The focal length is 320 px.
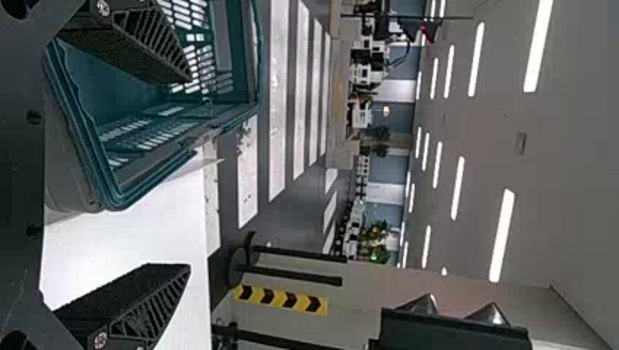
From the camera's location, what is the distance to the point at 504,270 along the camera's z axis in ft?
12.299

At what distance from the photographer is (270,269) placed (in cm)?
249.8

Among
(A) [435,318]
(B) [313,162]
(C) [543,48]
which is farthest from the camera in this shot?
(B) [313,162]

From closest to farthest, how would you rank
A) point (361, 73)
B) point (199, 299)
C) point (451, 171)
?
point (199, 299)
point (451, 171)
point (361, 73)

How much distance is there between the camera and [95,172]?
199 millimetres

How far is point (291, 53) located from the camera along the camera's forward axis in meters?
3.575

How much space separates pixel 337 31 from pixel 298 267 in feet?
15.467

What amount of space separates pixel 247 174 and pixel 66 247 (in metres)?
2.371

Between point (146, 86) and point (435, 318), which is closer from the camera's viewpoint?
point (146, 86)

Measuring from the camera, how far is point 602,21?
2.457 m

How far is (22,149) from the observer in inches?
4.64

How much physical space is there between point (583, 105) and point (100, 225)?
133.34 inches

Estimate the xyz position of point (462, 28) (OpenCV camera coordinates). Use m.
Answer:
(3.337, -3.187, 6.881)

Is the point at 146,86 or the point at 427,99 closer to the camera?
the point at 146,86

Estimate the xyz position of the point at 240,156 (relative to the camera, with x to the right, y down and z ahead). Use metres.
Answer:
(-0.553, -0.134, 2.524)

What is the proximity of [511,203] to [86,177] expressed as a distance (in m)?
4.337

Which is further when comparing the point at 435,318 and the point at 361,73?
the point at 361,73

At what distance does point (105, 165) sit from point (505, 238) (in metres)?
4.457

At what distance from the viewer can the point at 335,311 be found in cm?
244.2

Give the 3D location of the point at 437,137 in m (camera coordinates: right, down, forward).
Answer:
(3.551, -0.997, 8.798)

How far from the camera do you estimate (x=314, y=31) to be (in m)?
4.593

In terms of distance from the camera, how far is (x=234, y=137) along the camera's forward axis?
2.403 m

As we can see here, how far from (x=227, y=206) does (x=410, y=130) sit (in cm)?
1024.9
